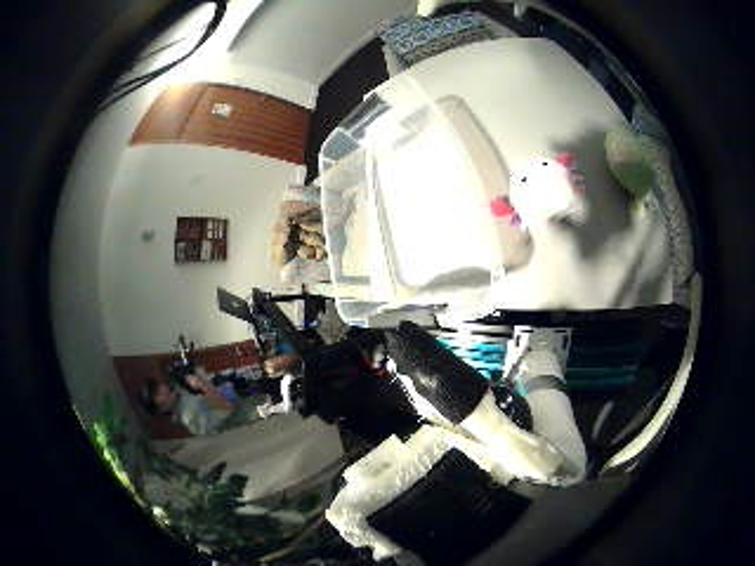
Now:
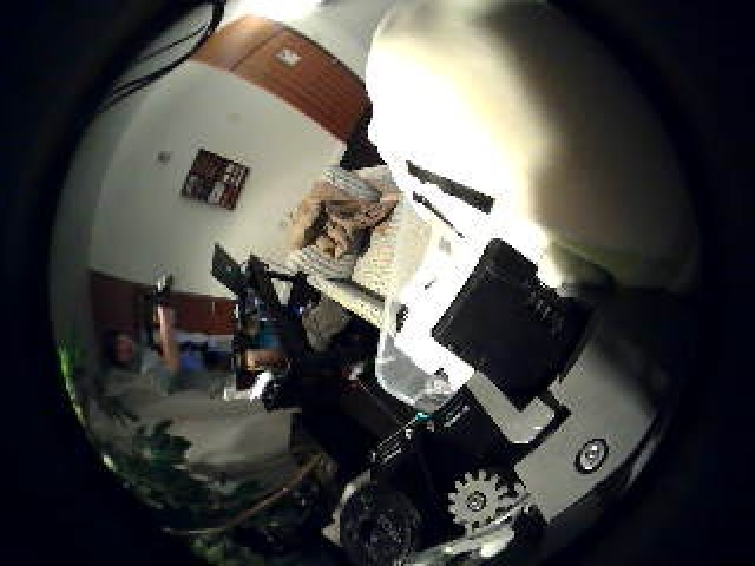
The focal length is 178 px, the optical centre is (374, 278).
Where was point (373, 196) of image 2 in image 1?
[334, 196]
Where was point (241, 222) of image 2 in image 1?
[237, 268]
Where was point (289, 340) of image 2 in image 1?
[299, 342]
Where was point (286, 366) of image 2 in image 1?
[301, 365]
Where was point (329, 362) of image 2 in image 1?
[344, 352]
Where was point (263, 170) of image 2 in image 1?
[239, 217]
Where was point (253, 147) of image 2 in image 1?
[223, 199]
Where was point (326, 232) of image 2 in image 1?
[304, 241]
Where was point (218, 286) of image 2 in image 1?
[236, 330]
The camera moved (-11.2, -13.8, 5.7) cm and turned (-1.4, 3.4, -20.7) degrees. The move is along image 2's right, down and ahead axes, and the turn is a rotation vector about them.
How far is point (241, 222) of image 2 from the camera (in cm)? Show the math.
Match in image 1: (237, 268)
Lens distortion: too large to triangulate
Estimated depth ≈ 183.0 cm
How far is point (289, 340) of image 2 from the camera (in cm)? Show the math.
Match in image 1: (299, 342)
Lens distortion: too large to triangulate
Estimated depth ≈ 73.5 cm
